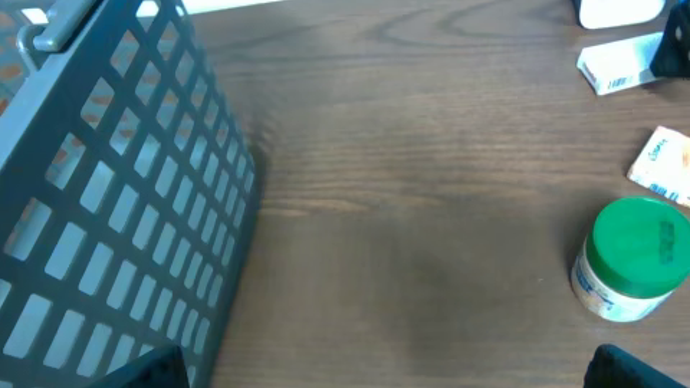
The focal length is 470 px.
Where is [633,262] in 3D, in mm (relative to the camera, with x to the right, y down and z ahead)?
(187, 44, 287)

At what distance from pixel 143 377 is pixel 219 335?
13.28 inches

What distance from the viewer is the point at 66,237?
0.23 m

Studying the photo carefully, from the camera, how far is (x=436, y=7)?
57.7 centimetres

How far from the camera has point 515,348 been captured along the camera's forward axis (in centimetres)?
35.3

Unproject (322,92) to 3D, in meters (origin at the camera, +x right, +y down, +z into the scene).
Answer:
(-0.024, -0.117, 0.546)

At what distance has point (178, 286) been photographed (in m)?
0.33

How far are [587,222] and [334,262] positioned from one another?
228mm

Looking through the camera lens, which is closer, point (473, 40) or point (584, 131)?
point (584, 131)

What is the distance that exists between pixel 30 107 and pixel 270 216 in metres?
0.29

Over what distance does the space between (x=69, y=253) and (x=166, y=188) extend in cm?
8.2

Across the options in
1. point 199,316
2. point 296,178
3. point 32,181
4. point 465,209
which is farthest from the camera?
point 296,178

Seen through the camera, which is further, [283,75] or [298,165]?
[283,75]

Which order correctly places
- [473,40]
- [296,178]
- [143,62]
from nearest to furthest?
[143,62] → [296,178] → [473,40]

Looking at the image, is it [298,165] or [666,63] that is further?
[298,165]

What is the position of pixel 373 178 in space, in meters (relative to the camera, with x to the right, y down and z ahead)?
(0.029, -0.015, 0.467)

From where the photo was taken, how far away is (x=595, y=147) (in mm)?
426

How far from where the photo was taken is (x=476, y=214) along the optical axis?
0.42 metres

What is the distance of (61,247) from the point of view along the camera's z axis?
229 millimetres

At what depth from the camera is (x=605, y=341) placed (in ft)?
1.11

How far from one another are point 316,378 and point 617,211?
0.26 meters

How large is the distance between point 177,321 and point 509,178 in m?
0.31

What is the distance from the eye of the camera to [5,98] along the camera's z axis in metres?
0.45
